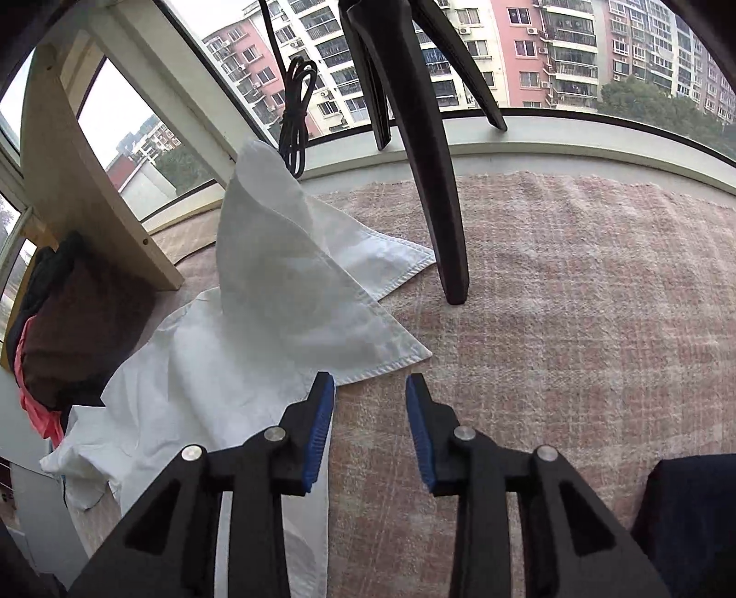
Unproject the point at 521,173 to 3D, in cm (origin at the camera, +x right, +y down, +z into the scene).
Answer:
(11.9, -10.3, 18.0)

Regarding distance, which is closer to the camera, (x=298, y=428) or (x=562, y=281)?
(x=298, y=428)

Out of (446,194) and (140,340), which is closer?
(446,194)

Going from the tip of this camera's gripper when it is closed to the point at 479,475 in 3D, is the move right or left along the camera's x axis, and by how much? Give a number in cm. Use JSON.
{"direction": "right", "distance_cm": 2.8}

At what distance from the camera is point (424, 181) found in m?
0.110

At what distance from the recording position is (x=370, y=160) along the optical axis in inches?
9.36

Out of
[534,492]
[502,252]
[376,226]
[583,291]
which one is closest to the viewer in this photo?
[534,492]

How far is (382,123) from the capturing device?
18.1cm

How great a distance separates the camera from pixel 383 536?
0.353 ft

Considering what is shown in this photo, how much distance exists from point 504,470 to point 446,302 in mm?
106

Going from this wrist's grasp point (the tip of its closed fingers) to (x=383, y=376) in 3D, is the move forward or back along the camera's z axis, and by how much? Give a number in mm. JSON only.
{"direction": "forward", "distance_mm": 22}

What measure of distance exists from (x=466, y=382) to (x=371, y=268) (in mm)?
95

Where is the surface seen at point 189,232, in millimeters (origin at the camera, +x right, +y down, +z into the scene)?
(-266, -107, 346)

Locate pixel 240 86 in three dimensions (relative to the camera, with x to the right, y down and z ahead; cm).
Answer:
(-13.7, -23.3, 20.9)

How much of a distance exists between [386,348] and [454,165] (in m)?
0.161

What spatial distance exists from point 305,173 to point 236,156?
8.3cm

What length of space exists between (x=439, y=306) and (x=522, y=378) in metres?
0.062

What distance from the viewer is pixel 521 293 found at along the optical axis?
142 millimetres

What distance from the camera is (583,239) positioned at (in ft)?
0.456

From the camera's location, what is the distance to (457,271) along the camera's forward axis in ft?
0.458

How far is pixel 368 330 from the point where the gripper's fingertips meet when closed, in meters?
0.035

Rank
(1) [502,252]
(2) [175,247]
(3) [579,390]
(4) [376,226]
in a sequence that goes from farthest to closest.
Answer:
(2) [175,247] → (4) [376,226] → (1) [502,252] → (3) [579,390]

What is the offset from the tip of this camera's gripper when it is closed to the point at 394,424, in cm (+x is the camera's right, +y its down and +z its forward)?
(1.2, 2.5, 0.7)

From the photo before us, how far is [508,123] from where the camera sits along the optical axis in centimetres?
18.8

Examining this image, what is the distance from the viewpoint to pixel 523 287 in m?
0.143

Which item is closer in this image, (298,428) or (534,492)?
(534,492)

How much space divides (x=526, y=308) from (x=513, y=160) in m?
0.136
